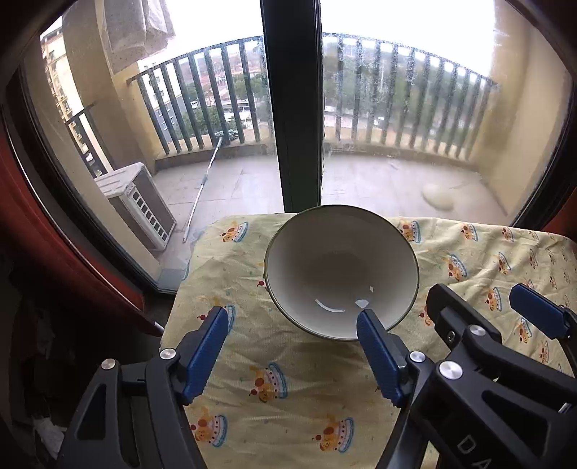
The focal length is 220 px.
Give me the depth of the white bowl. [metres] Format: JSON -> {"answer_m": 0.213}
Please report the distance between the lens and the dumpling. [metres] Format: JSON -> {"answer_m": null}
